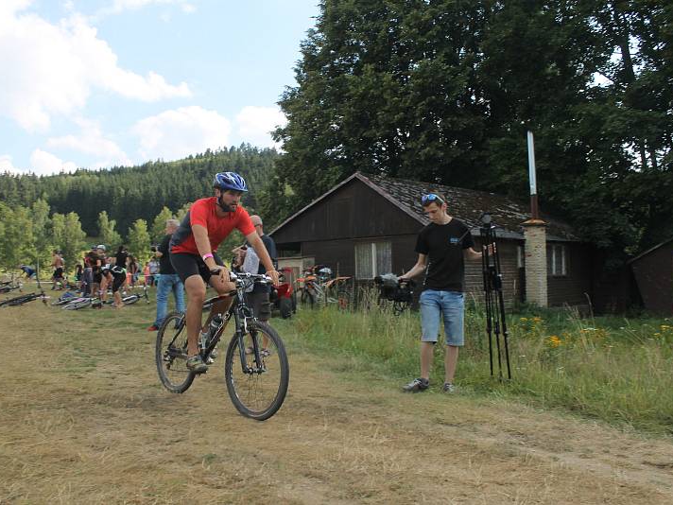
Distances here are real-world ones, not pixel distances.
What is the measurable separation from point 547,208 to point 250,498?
27.7 metres

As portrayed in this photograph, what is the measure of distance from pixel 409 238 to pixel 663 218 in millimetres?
12520

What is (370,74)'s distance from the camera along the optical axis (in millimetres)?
28168

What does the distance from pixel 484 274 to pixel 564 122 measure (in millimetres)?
22159

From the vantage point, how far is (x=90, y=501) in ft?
9.81

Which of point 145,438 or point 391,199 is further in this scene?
point 391,199

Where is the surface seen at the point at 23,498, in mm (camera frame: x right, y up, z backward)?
(-1633, -1283, -3016)

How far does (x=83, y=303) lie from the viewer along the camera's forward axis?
16.8 m

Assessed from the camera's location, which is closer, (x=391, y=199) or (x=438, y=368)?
(x=438, y=368)

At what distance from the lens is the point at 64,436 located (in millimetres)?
4171

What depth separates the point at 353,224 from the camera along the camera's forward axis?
76.6ft

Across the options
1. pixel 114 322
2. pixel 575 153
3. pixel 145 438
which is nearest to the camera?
pixel 145 438

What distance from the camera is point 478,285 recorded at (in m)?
22.0

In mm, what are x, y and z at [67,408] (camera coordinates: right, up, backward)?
(-2342, -1354, -5050)

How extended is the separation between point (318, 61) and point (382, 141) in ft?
18.9

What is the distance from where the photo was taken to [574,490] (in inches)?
132

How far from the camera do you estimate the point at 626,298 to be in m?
28.4

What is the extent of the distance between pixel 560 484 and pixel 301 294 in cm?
1425

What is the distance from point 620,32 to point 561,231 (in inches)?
370

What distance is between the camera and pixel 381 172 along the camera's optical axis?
3147cm

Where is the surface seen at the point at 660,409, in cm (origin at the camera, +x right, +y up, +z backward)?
(280, -135, -514)

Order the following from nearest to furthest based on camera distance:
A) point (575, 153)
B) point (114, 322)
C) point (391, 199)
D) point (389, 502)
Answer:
1. point (389, 502)
2. point (114, 322)
3. point (391, 199)
4. point (575, 153)

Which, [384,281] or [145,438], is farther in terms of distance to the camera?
[384,281]
